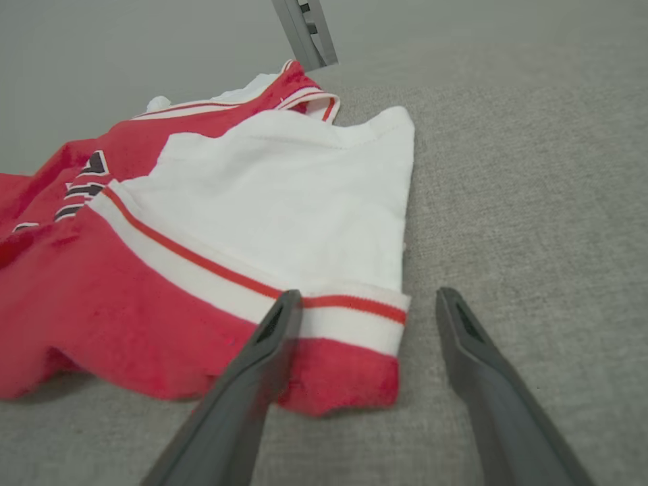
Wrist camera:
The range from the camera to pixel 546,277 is 9.3 centimeters.
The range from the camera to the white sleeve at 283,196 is 14.2 centimeters.
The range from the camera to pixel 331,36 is 52.6 centimeters.
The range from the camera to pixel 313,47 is 54.3 centimeters.
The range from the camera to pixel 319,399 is 8.9 centimeters.
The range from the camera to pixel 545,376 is 7.8 centimeters.
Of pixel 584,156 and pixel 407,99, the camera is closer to pixel 584,156.
